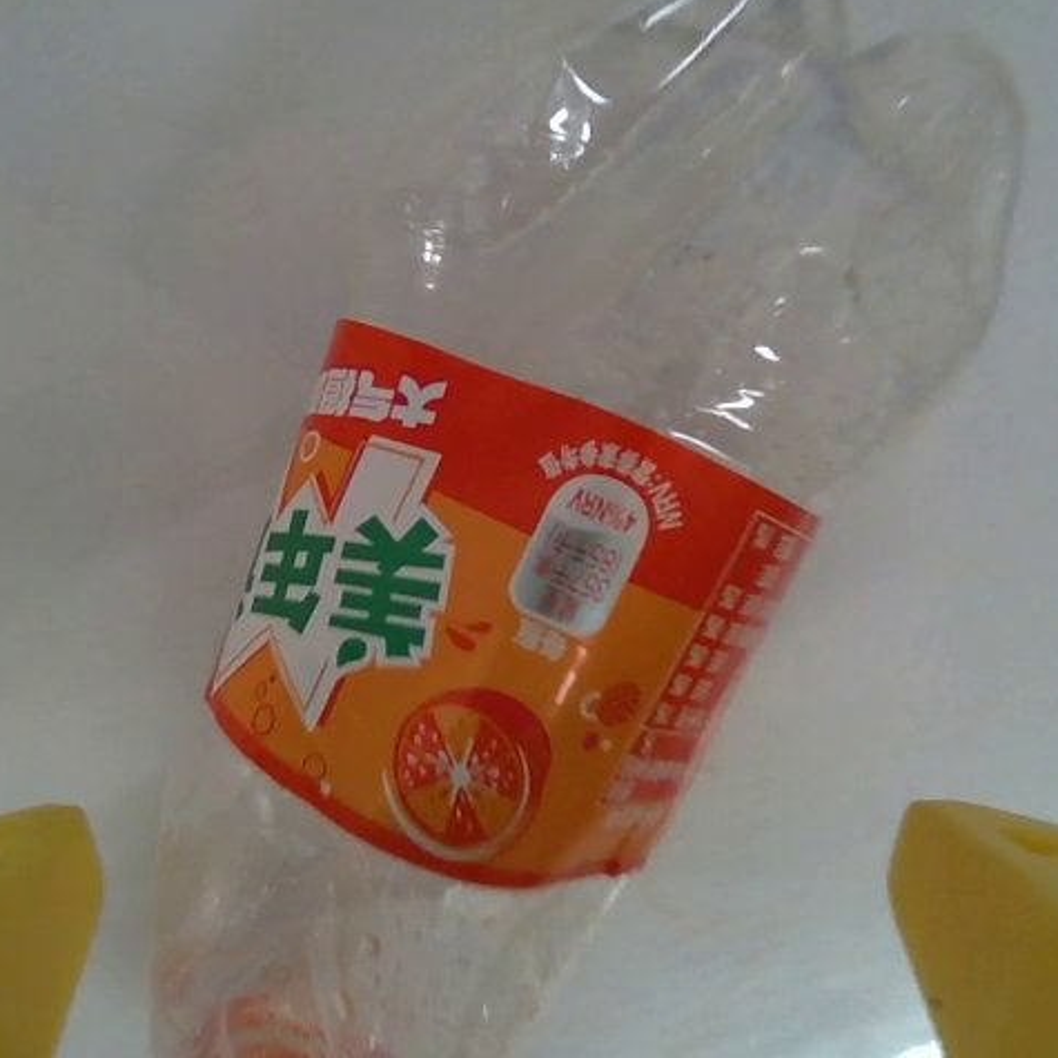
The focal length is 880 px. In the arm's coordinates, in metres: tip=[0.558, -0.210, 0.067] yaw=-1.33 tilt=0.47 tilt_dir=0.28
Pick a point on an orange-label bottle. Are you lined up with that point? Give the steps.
Orange-label bottle: pixel (511, 600)
Where the gripper would land: (495, 848)
Error right in the picture ~ 0.002 m
Error up in the picture ~ 0.028 m
Picture right, in the arm's axes = (cos(yaw), sin(yaw)) = (cos(-1.33), sin(-1.33)) = (0.238, -0.971)
Picture up, in the arm's axes = (-sin(yaw), cos(yaw)) = (0.971, 0.238)
Move = error right * picture right + error up * picture up = 0.002 * (0.238, -0.971) + 0.028 * (0.971, 0.238) = (0.028, 0.005) m
Target = tip + move = (0.558, -0.210) + (0.028, 0.005) = (0.586, -0.205) m
Distance to move = sqrt(0.028**2 + 0.005**2) = 0.028 m
Lined up (within 0.02 m)? 0.028 >= 0.02, so no
